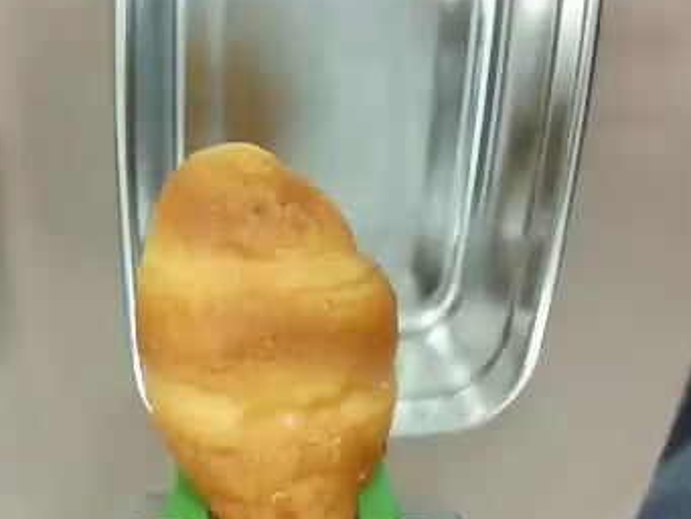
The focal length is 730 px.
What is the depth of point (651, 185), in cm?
26.8
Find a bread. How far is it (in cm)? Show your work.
Position in the image: (264, 311)
Edges: (148, 392), (394, 392)
Span in the image = 394 - 148 = 246 px
Physical span ≈ 3.8 cm
Depth = focal length * physical span / span in the image = 730 * 3.8 / 246 = 11.3 cm
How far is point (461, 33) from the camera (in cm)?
23.4
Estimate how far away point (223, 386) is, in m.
0.105
